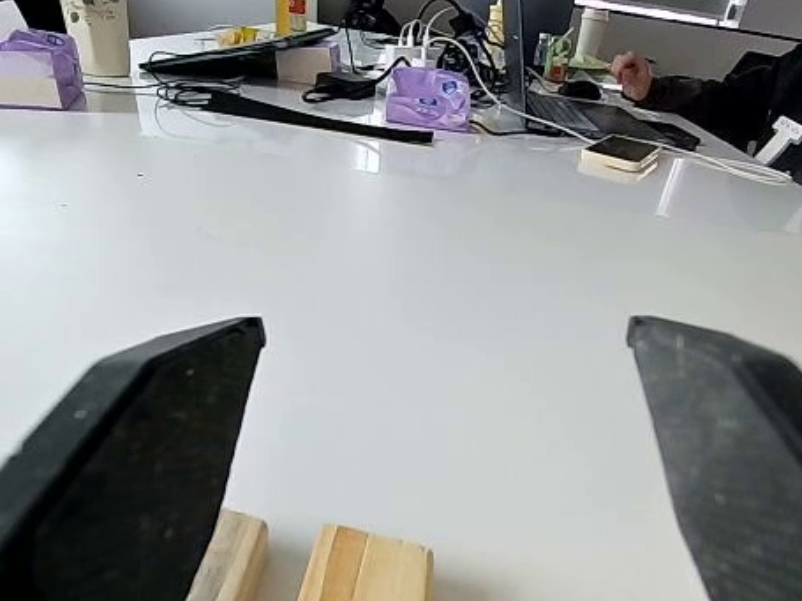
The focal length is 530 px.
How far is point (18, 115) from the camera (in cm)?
51.9
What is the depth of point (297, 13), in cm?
102.6
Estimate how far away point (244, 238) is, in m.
0.361
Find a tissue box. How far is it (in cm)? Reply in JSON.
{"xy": [30, 67], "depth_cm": 51.3}
